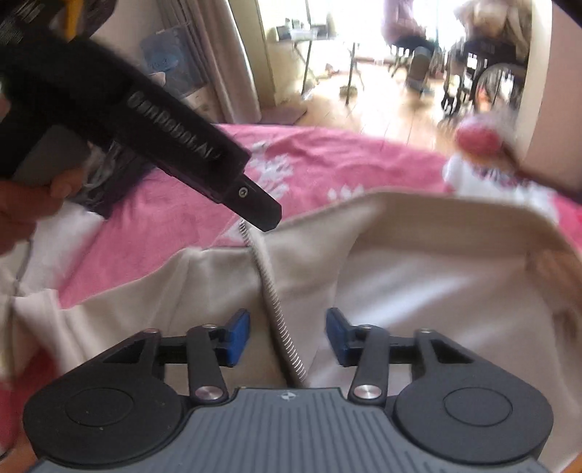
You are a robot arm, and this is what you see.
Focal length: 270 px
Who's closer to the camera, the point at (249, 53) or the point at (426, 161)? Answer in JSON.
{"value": "point at (426, 161)"}
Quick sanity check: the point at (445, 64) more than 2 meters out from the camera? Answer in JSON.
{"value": false}
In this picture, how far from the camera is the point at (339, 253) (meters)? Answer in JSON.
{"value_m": 0.21}
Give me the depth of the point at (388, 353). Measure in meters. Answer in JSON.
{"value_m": 0.07}
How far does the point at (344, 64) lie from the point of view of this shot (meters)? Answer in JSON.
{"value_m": 2.03}
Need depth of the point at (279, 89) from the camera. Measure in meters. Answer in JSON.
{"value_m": 1.65}
